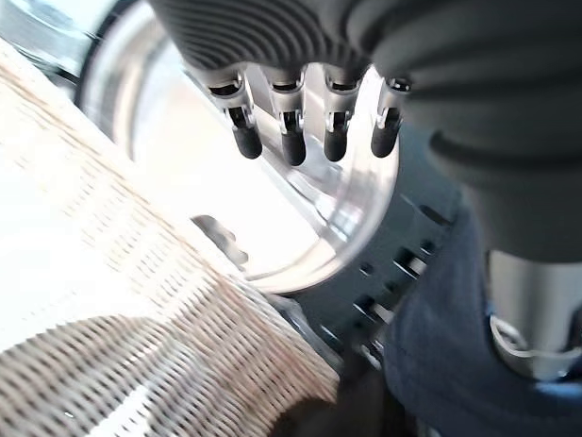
Query: whats closer to the camera the point at [56, 193] or the point at [301, 52]
Result: the point at [301, 52]
Query: From where this photo was taken, how far away is the point at [105, 350]? Roughly is fine.
Result: 0.20 m
Query: Depth estimate for the point at [361, 56], please. Roughly is fine.
Result: 0.08 m
Query: Could you estimate how far the point at [397, 204] is from the camera? Roughly is fine.
Result: 0.32 m
Query: is the point at [227, 431] further away than 0.37 m from cam
Result: no
Query: Give me the range from the camera to the point at [30, 170]. Roughly is fine.
Result: 0.24 m
